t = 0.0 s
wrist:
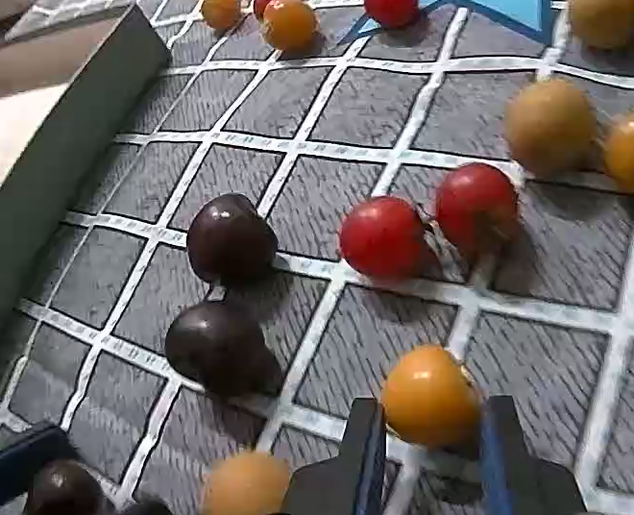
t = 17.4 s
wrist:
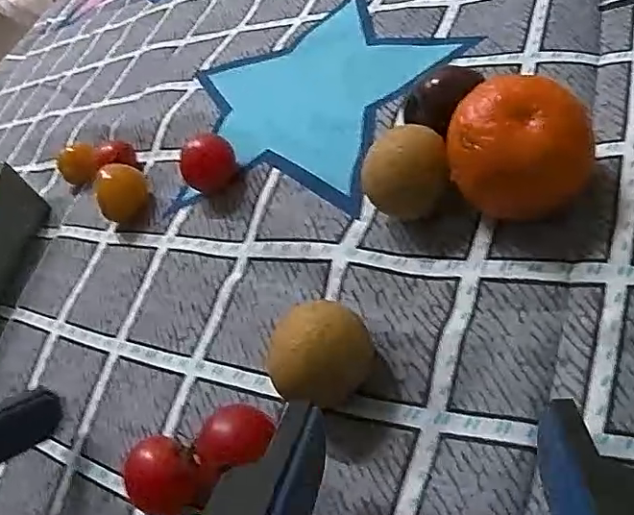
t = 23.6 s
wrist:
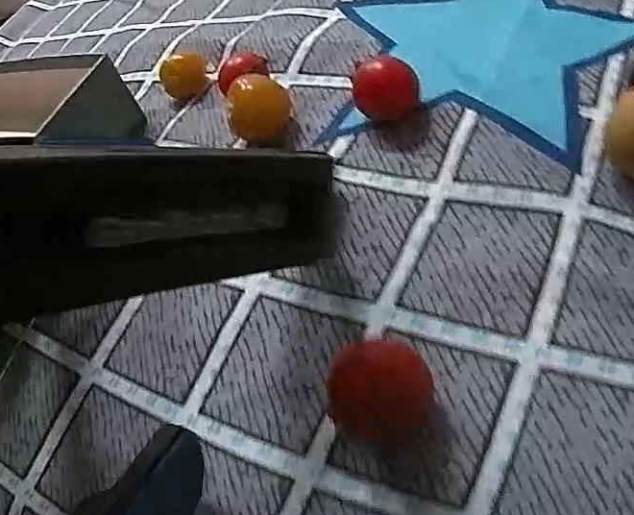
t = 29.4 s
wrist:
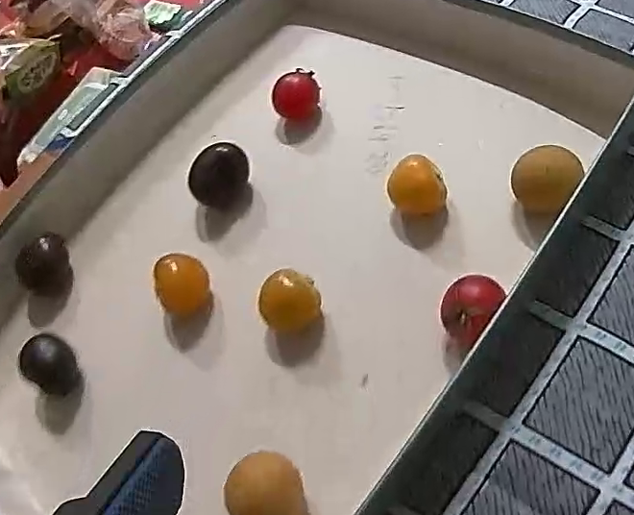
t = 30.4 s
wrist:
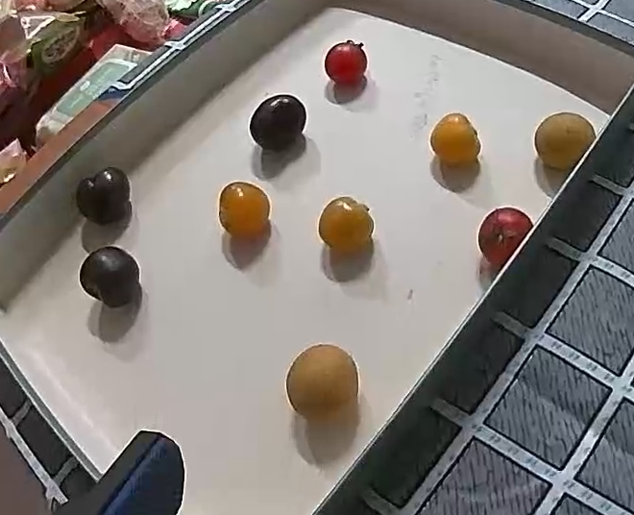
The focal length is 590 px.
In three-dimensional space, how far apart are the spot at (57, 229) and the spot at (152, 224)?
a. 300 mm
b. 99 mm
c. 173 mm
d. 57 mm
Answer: d. 57 mm
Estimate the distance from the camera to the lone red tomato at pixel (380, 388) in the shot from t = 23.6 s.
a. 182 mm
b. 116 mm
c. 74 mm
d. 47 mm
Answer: b. 116 mm
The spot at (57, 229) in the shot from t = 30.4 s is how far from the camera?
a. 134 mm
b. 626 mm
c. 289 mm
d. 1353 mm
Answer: c. 289 mm
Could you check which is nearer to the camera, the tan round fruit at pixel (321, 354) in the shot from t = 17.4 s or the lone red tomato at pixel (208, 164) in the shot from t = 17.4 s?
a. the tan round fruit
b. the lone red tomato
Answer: a. the tan round fruit
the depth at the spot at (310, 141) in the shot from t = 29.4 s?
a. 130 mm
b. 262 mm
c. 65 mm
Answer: b. 262 mm
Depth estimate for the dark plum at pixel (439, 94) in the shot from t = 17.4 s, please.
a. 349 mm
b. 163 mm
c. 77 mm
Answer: b. 163 mm
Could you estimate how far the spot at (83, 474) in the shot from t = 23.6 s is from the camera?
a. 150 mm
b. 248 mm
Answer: a. 150 mm
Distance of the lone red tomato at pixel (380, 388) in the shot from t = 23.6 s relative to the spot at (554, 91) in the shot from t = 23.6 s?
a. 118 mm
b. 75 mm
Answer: a. 118 mm
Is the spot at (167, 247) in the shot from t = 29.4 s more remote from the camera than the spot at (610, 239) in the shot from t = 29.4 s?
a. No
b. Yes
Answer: b. Yes
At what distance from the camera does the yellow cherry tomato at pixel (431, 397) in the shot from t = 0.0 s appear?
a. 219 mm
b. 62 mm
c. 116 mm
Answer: c. 116 mm
